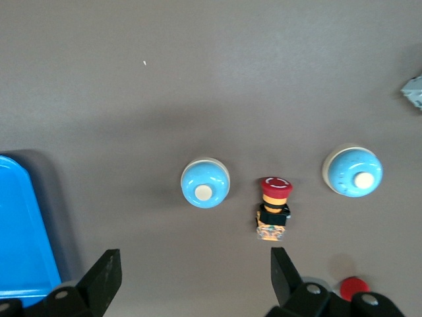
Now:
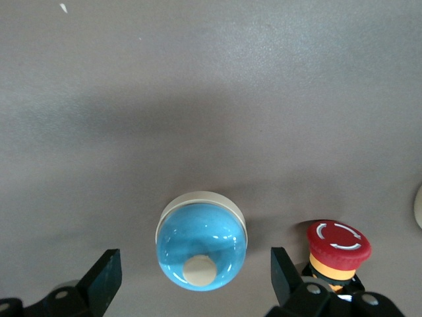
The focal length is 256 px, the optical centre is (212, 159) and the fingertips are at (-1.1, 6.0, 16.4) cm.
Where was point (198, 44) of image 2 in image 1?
[214, 76]
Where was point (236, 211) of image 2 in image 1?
[224, 168]
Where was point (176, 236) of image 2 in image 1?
[193, 176]
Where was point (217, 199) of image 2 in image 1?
[214, 161]
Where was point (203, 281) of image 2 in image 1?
[204, 197]
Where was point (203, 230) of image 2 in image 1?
[206, 174]
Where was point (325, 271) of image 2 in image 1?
[269, 200]
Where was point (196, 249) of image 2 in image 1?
[202, 182]
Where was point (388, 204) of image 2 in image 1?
[307, 169]
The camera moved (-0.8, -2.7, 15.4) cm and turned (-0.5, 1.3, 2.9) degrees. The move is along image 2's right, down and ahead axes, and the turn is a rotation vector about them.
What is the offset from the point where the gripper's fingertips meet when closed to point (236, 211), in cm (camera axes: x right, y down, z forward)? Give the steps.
Match in image 1: (224, 168)
Lens distortion: small
Corrected for the turn = (224, 168) rotated by (0.5, -1.3, -2.9) degrees = (219, 165)
Parallax in y = 165 - 211 = -46 px
Pixels from centre = 165 - 159 = 6 px
Depth = (focal length * move down - pixels from centre * move ahead) / parallax = (256 * (-2.7) - 6 * 15.4) / (-46) = (-691.2 - 92.4) / (-46) = -783.6 / (-46) = 17.0 cm
Right of the camera = (x - centre x) * depth / focal length = (236 - 212) * 17.0 / 256 = 1.6 cm
Down from the camera = (y - centre y) * depth / focal length = (211 - 159) * 17.0 / 256 = 3.5 cm
From the fingertips = (right, down, depth) - fingertips = (1.6, 3.5, 17.0) - (-1.1, 6.0, 16.4) = (2.7, -2.5, 0.6) cm
Between the fingers? no
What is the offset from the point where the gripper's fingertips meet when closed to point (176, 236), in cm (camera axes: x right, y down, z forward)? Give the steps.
Match in image 1: (193, 176)
Lens distortion: small
Corrected for the turn = (193, 176) rotated by (0.5, -1.3, -2.9) degrees = (188, 175)
Parallax in y = 175 - 236 = -61 px
Pixels from centre = 175 - 159 = 16 px
Depth = (focal length * move down - pixels from centre * move ahead) / parallax = (256 * (-2.7) - 16 * 15.4) / (-61) = (-691.2 - 246.4) / (-61) = -937.6 / (-61) = 15.4 cm
Right of the camera = (x - centre x) * depth / focal length = (176 - 212) * 15.4 / 256 = -2.2 cm
Down from the camera = (y - centre y) * depth / focal length = (236 - 159) * 15.4 / 256 = 4.6 cm
From the fingertips = (right, down, depth) - fingertips = (-2.2, 4.6, 15.4) - (-1.1, 6.0, 16.4) = (-1.1, -1.4, -1.0) cm
Between the fingers? maybe
